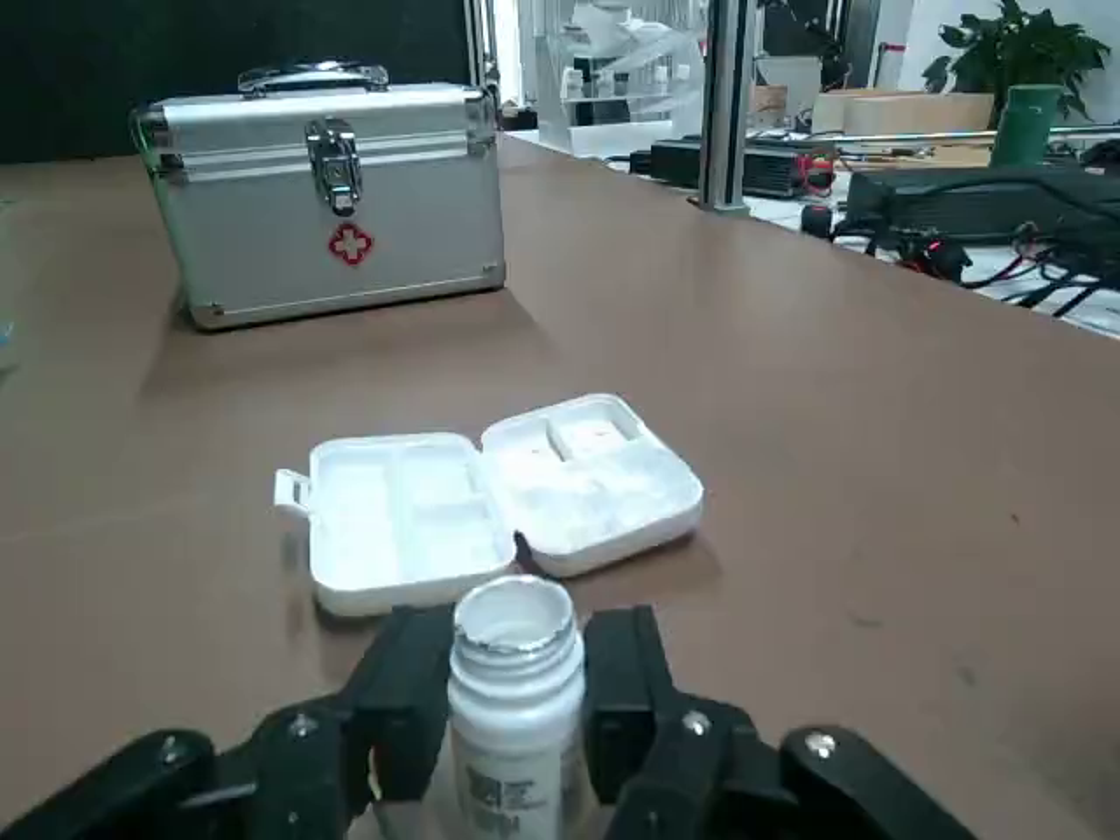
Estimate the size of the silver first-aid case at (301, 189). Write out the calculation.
Physical span ≈ 24.3 cm
Endpoints: (161, 211), (496, 161)
Span in the image = √((496 − 161)² + (211 − 161)²) = 339 px
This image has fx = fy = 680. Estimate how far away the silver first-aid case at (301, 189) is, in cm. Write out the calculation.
Depth = focal length × physical span ÷ span in the image = 680 × 24.3 ÷ 339 = 48.7 cm
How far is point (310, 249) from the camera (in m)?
0.510
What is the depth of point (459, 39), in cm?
173.2
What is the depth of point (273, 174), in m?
0.478
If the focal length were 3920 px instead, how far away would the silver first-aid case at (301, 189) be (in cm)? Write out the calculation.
Depth = focal length × physical span ÷ span in the image = 3920 × 24.3 ÷ 339 = 281.0 cm
